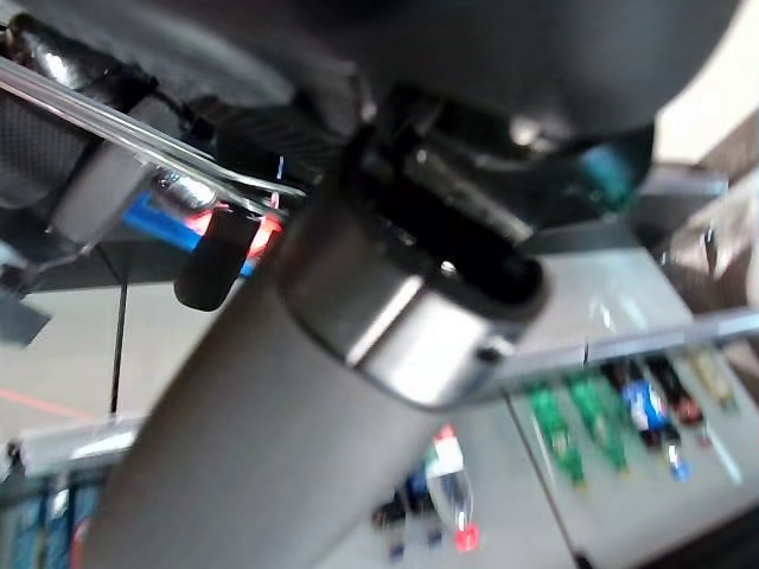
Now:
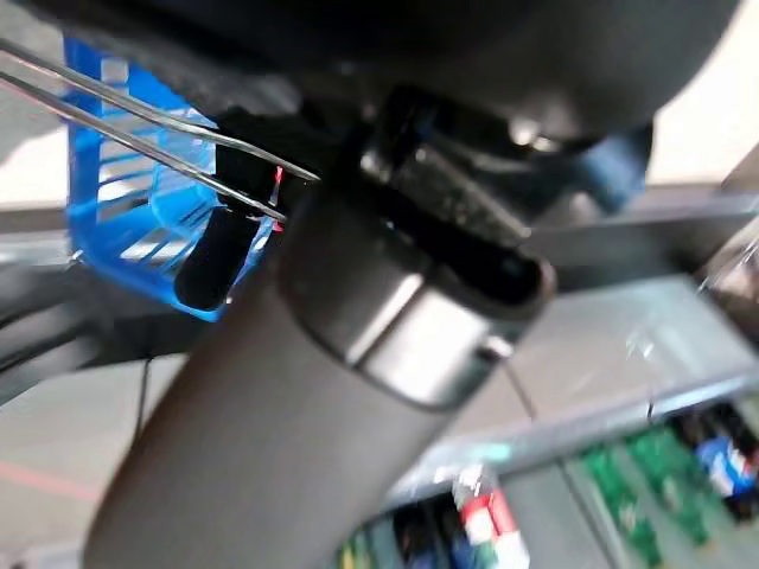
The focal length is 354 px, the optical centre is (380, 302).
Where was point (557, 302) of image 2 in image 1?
hidden
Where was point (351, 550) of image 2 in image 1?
hidden
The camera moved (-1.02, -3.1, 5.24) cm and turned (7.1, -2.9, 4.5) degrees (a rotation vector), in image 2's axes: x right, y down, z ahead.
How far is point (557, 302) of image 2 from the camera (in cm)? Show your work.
Match in image 1: hidden, so can't triangulate
Depth by eye ≈ 94.5 cm
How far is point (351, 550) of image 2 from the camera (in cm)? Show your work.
Match in image 1: hidden, so can't triangulate
Depth by eye ≈ 59.7 cm
